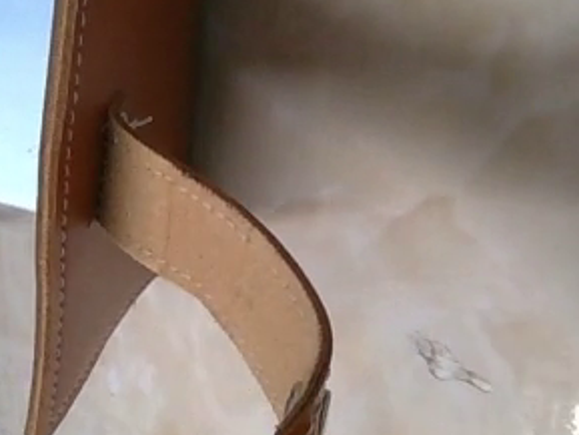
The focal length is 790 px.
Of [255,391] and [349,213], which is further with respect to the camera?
[255,391]

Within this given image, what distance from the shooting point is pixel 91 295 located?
0.526 feet

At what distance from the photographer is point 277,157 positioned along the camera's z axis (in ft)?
0.558

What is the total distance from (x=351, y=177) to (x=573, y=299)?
51 millimetres

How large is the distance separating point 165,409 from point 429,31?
0.514 feet

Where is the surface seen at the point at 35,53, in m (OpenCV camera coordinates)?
(-0.059, -0.038, 0.183)

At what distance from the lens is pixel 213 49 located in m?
0.182

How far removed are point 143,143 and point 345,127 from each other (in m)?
0.040

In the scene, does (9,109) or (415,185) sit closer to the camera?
(415,185)

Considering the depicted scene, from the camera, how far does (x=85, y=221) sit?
0.485 feet

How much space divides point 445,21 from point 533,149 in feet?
0.084

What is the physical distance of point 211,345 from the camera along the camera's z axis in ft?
0.690

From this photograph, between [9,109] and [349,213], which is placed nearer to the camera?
[349,213]

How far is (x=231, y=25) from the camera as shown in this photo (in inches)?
6.87

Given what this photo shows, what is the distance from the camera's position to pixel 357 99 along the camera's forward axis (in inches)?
5.75

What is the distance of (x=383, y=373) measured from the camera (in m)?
0.156

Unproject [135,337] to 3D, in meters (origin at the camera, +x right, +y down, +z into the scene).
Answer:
(-0.049, 0.038, 0.250)

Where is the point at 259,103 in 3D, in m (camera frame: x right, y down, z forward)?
(-0.007, -0.025, 0.172)

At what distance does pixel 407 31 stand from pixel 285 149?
4.3 centimetres

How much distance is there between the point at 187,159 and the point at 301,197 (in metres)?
0.044

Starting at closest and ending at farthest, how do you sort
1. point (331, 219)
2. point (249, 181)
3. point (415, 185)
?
point (415, 185)
point (331, 219)
point (249, 181)

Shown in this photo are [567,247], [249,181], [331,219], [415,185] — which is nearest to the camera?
[567,247]

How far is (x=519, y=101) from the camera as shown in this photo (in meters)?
0.118
